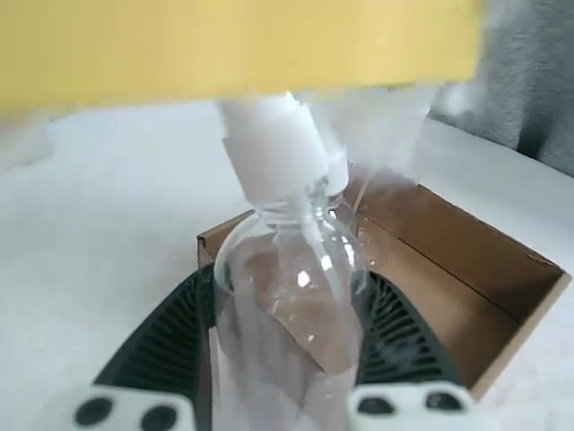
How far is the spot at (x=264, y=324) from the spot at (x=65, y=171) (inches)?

11.7

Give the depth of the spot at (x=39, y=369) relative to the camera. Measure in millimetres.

211

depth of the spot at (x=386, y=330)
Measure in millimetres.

98

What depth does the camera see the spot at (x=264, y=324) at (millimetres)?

107

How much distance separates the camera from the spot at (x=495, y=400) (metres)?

0.232

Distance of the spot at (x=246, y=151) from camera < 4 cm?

No.

